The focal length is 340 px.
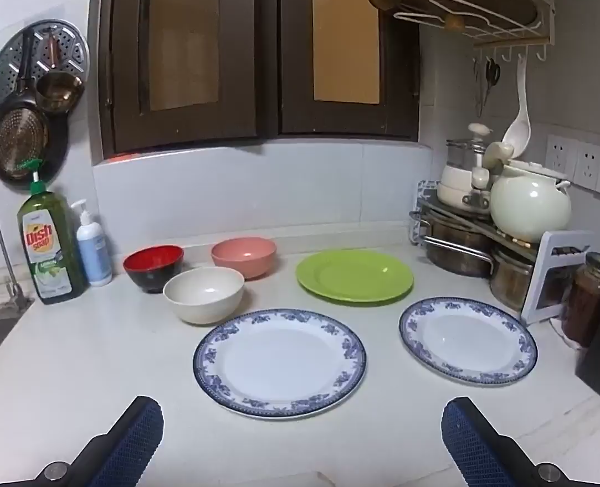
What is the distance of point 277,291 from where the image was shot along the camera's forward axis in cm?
60.2

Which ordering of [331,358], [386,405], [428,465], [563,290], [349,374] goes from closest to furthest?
[428,465], [386,405], [349,374], [331,358], [563,290]

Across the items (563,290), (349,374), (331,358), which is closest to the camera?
(349,374)

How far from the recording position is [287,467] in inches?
10.55

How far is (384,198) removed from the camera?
0.793 meters

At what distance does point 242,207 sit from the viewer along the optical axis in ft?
2.395

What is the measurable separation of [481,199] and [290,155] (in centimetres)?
40.2

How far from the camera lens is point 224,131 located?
64.5 cm

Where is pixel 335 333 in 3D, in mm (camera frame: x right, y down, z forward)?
(50, 125, 463)

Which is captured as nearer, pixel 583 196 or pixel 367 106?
pixel 583 196

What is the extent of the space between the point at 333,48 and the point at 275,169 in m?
0.337

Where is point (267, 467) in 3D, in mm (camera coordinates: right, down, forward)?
(-31, 206, 267)

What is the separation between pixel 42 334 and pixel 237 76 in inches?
23.47

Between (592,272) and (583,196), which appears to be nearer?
(592,272)

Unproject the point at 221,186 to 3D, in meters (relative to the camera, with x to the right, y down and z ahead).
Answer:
(-0.164, -0.124, 0.702)

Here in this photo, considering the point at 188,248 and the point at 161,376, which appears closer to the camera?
the point at 161,376

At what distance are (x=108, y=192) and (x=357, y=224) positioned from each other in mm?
566

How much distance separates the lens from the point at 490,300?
22.43 inches

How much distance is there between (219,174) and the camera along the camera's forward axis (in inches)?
27.31

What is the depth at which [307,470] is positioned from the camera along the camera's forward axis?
0.264 m

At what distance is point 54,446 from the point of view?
25.7 centimetres

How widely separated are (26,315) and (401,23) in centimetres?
109.0

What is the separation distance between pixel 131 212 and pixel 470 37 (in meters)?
0.872
